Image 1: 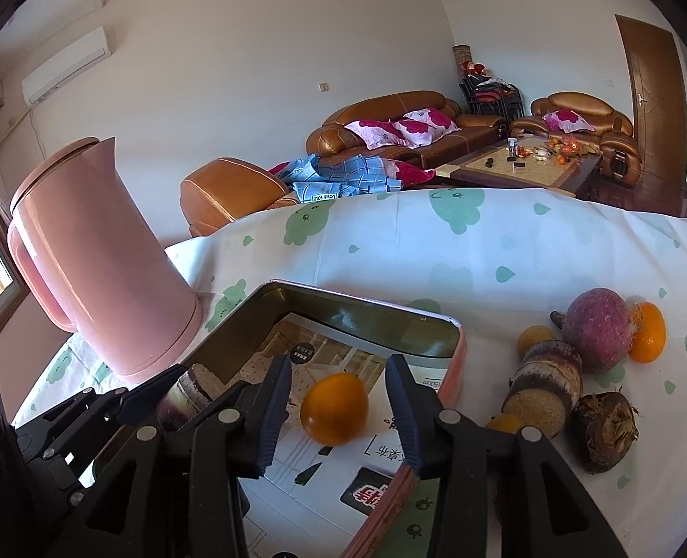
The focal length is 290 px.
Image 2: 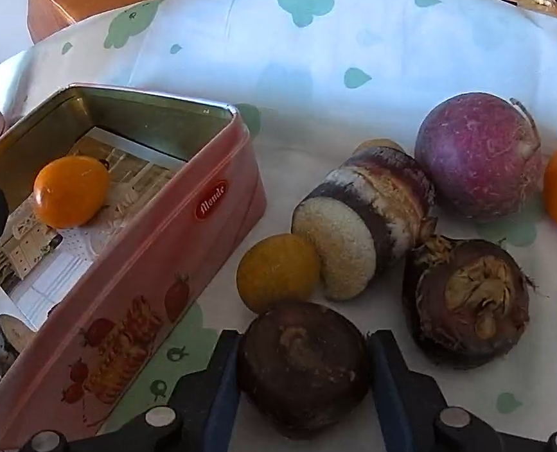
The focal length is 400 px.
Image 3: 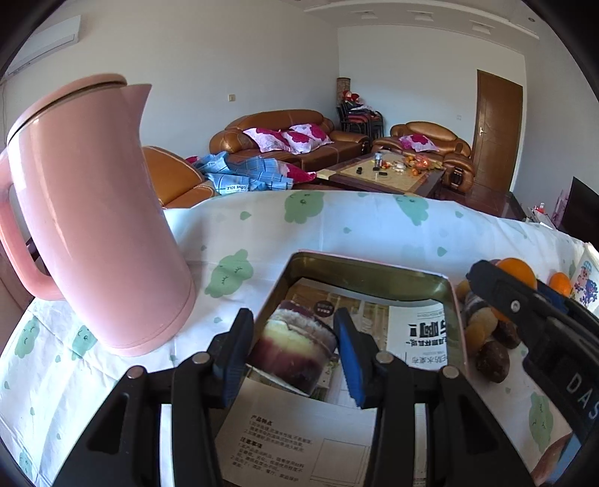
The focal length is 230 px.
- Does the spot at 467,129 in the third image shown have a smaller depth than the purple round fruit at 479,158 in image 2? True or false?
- false
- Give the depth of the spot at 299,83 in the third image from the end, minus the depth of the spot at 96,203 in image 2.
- 197.0cm
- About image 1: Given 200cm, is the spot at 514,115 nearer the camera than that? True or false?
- false
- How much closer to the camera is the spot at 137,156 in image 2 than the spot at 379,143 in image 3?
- 268.9cm
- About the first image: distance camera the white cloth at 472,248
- 19.0cm
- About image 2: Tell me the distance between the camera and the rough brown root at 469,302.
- 10.4cm
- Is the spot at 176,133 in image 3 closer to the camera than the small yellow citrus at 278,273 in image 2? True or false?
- false
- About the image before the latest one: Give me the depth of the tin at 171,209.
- 12.6cm
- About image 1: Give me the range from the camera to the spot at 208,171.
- 116.9cm
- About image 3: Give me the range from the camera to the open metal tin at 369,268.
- 20.0cm
